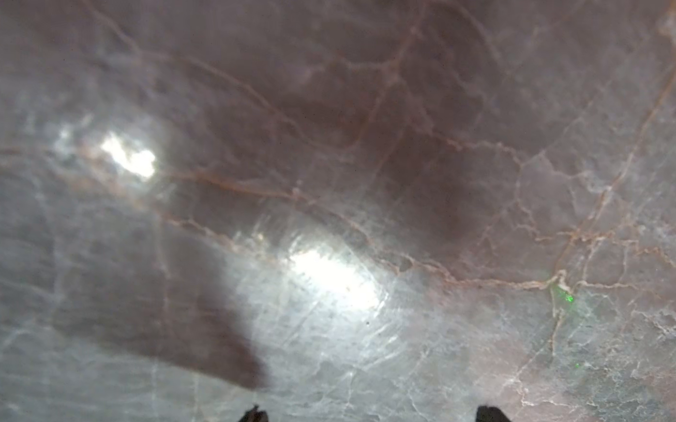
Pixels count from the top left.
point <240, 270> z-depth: 3.2 in.
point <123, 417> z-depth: 3.9 in.
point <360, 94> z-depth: 2.6 in.
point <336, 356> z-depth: 4.0 in.
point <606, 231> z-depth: 3.7 in.
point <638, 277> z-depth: 4.2 in.
